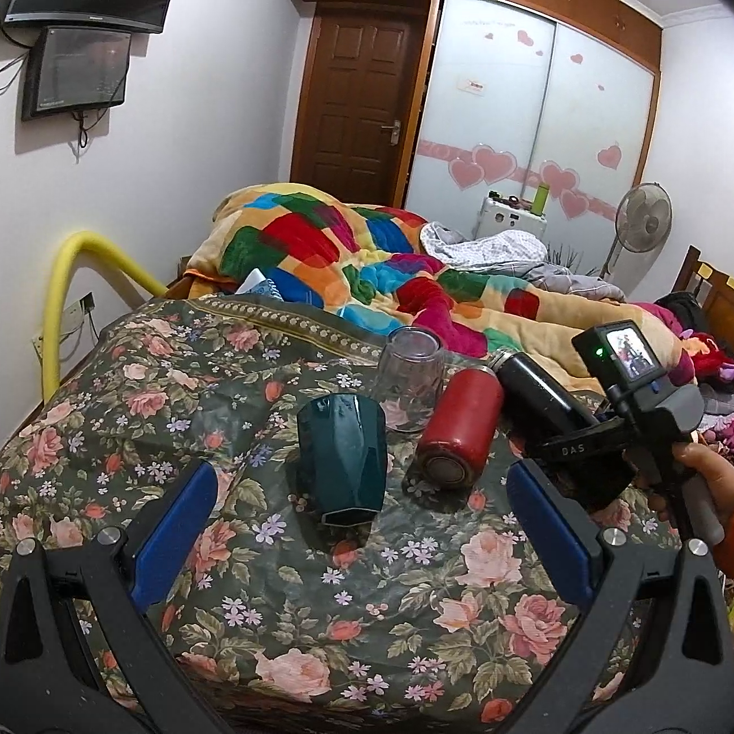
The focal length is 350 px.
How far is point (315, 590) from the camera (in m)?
0.207
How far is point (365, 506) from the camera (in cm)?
22.1
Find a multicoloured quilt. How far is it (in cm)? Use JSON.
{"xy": [390, 266], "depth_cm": 84.9}
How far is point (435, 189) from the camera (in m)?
1.906
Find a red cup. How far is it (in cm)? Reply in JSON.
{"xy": [461, 429], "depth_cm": 26.7}
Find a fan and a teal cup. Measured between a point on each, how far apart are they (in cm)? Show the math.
Fan: at (644, 221), depth ≈ 123.8 cm
Teal cup: at (342, 458), depth ≈ 23.4 cm
Difference across the image ≈ 168.6 cm
Depth difference = 123.8 - 23.4 = 100.4 cm
Straight-line distance = sqrt(difference across the image^2 + depth difference^2) = sqrt(168.6^2 + 100.4^2) = 196.2 cm
